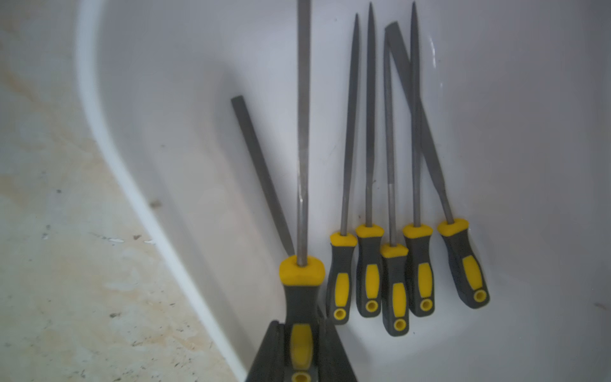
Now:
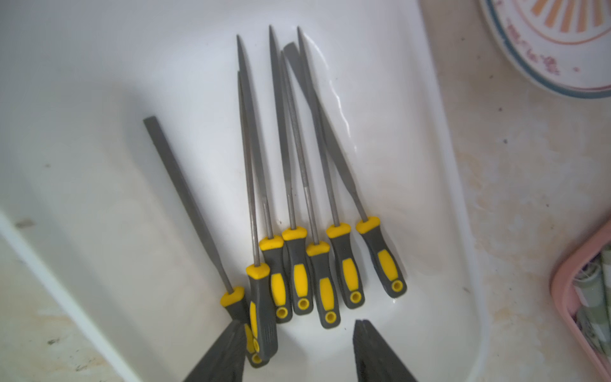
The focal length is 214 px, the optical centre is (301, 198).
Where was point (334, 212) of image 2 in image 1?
[416, 212]
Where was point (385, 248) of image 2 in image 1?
[470, 254]
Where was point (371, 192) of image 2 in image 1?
[461, 192]
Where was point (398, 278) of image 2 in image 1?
[482, 287]
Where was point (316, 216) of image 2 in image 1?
[396, 215]
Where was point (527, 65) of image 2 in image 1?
out of view
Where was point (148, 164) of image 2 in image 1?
[231, 147]
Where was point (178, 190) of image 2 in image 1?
[258, 176]
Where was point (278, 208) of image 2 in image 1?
[357, 202]
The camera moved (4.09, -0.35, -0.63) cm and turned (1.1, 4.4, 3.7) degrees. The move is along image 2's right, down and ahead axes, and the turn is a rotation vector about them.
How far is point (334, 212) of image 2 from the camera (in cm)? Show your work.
In image 1: (416, 212)
Lens distortion: small
Corrected for the turn = (416, 212) rotated by (-1.1, -4.4, -3.7) degrees = (396, 209)
Parallax in x = 396 - 334 = 62 px
Pixels from centre = 396 - 301 = 95 px
Depth = (focal length · move right - pixels from centre · move ahead) / parallax = (214 · 4.09 - 95 · (-0.63)) / 62 = (875.26 - (-59.85)) / 62 = 935.11 / 62 = 15.1 cm
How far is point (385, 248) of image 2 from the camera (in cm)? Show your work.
In image 1: (470, 254)
Lens distortion: small
Corrected for the turn = (470, 254) rotated by (-1.1, -4.4, -3.7) degrees = (449, 245)
Parallax in x = 449 - 385 = 64 px
Pixels from centre = 449 - 301 = 148 px
Depth = (focal length · move right - pixels from centre · move ahead) / parallax = (214 · 4.09 - 148 · (-0.63)) / 64 = (875.26 - (-93.24)) / 64 = 968.5 / 64 = 15.1 cm
